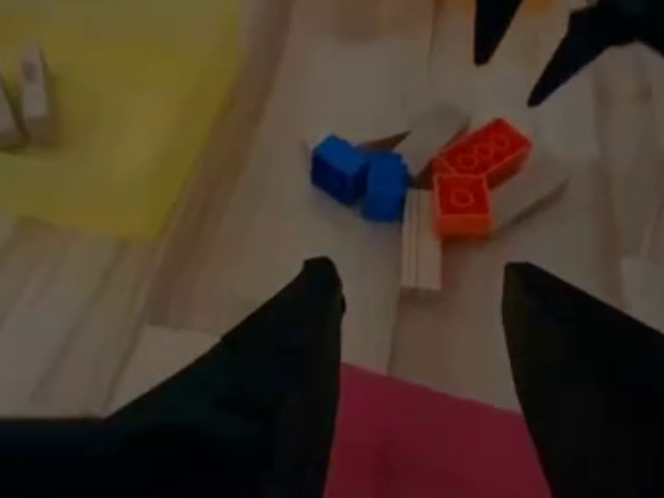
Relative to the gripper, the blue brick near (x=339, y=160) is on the left.
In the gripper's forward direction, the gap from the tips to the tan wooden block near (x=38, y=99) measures 30.1cm.
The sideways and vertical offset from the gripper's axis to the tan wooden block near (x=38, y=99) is 22.5cm to the left and 3.2cm down.
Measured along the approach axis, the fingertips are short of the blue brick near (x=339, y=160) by 28.0cm.
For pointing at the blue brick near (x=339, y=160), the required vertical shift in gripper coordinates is down.
